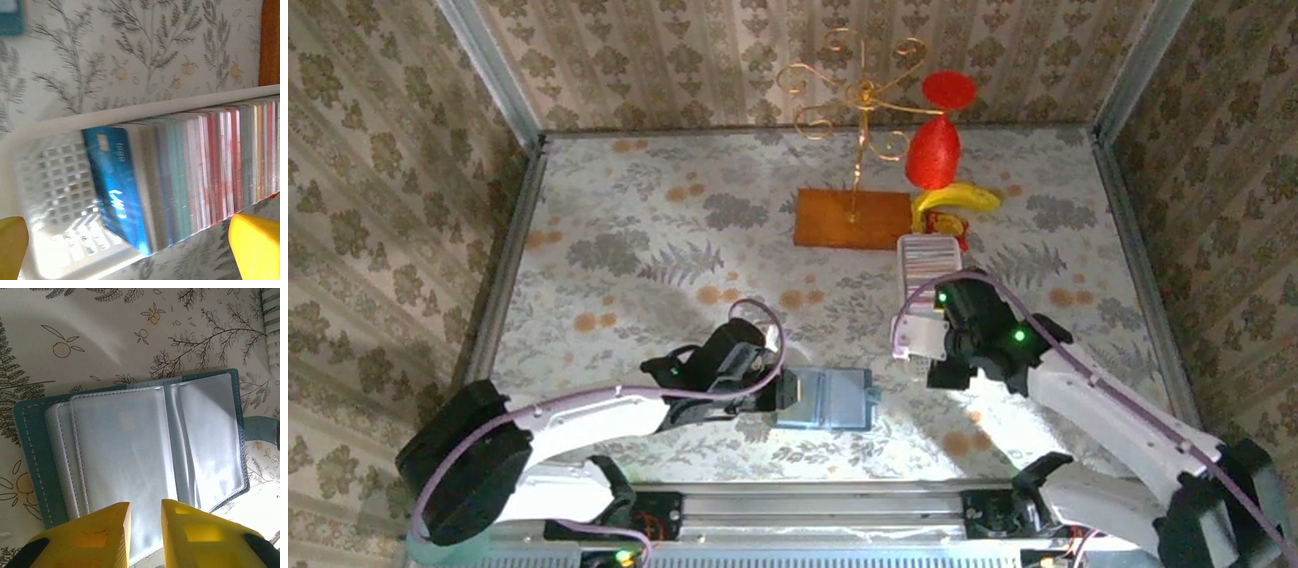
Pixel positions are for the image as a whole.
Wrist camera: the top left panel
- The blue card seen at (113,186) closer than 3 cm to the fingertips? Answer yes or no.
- no
